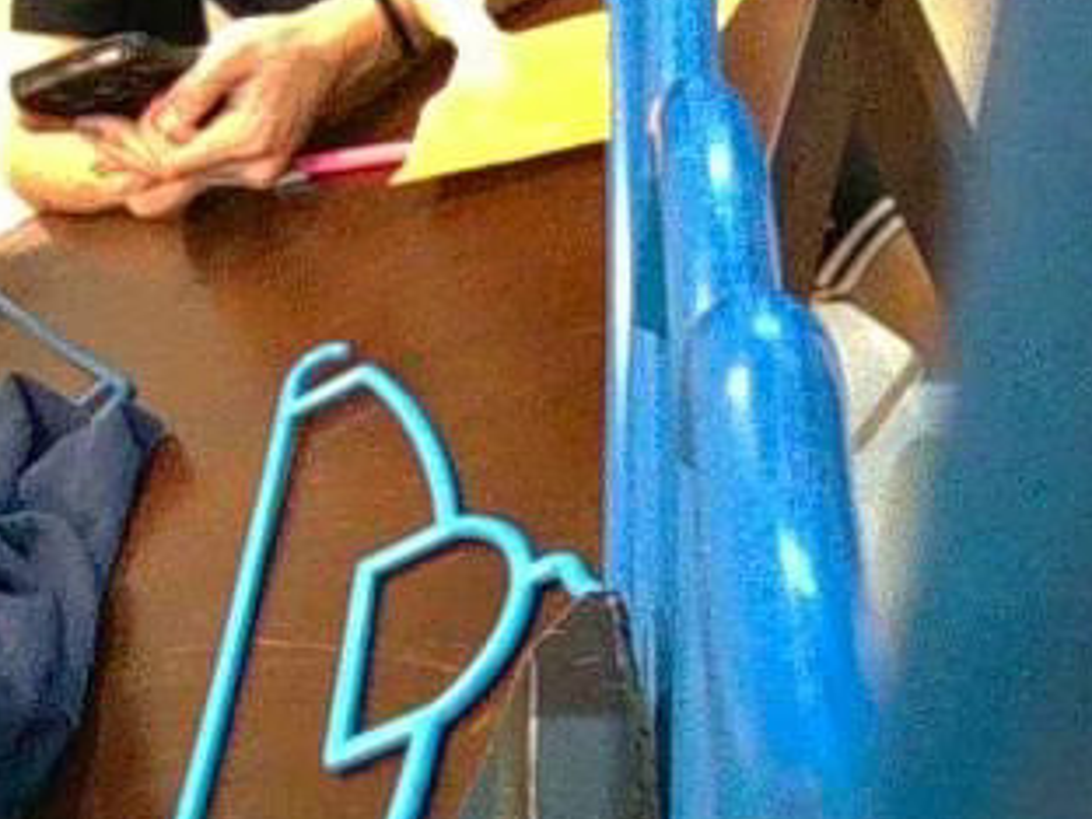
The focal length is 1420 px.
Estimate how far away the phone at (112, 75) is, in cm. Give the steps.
Physical span ~ 7.8 cm
Opposite edges: (12, 75), (180, 75)
Span in pixels = 180 - 12 = 168 px
Distance = focal length * physical span / span in pixels = 1420 * 7.8 / 168 = 65.9 cm
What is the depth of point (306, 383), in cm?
54.1
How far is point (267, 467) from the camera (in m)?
0.510
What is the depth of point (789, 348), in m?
0.059
